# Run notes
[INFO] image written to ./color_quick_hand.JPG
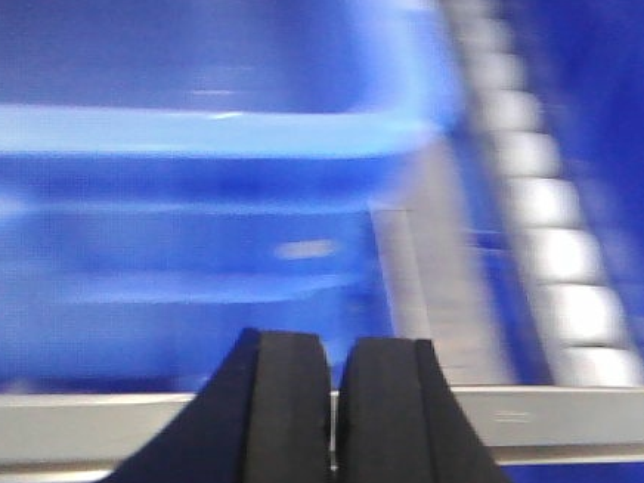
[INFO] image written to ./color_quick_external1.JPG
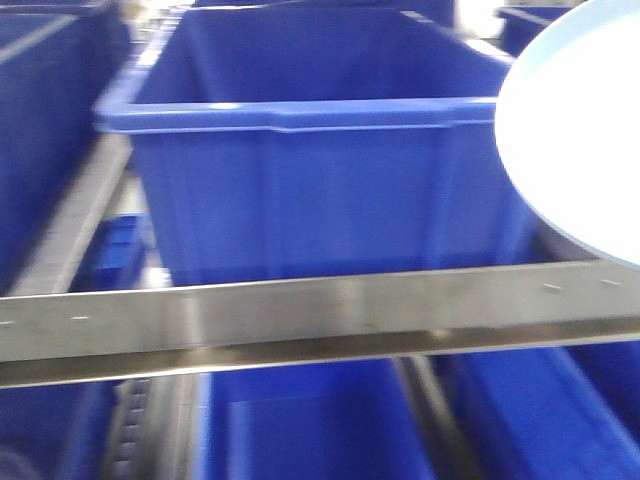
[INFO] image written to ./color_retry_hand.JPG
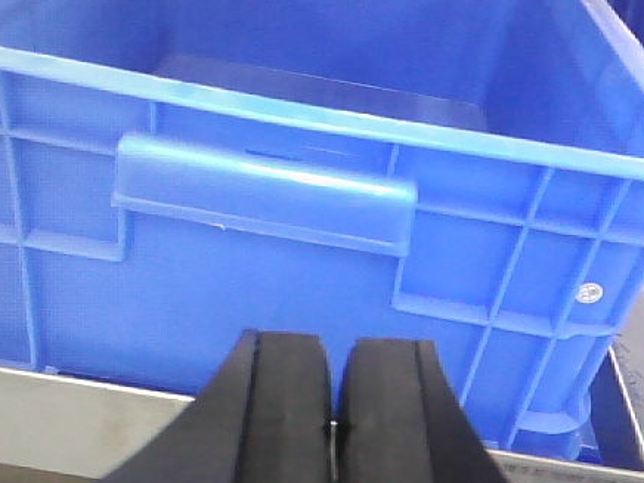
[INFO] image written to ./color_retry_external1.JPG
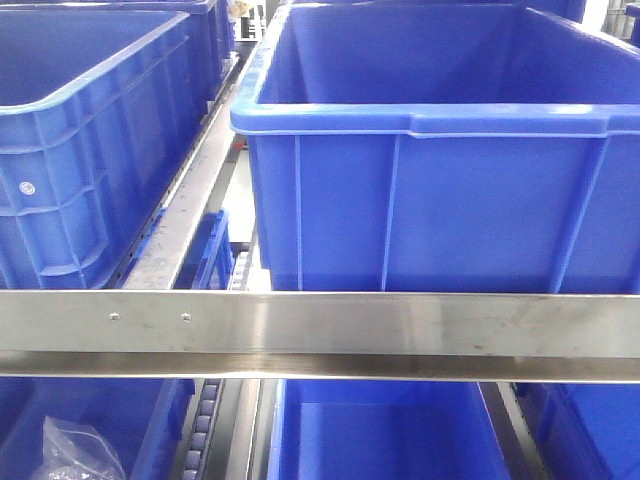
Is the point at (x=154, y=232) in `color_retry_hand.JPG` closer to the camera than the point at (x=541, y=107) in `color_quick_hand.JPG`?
Yes
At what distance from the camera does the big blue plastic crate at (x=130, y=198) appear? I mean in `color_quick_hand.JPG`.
213 mm
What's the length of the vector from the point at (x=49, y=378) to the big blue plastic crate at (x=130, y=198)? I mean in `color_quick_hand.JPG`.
143 mm
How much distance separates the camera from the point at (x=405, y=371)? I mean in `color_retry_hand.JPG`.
111 mm
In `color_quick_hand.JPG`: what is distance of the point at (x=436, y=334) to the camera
354 mm
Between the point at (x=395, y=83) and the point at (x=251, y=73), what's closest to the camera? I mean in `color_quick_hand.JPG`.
The point at (x=395, y=83)
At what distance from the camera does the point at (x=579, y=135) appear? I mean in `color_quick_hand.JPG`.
434 mm
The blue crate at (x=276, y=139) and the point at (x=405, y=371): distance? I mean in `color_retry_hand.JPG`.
157 mm
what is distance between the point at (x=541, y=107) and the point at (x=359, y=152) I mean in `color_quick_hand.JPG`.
304 mm
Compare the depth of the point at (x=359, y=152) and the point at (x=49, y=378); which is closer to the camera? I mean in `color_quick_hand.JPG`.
The point at (x=359, y=152)
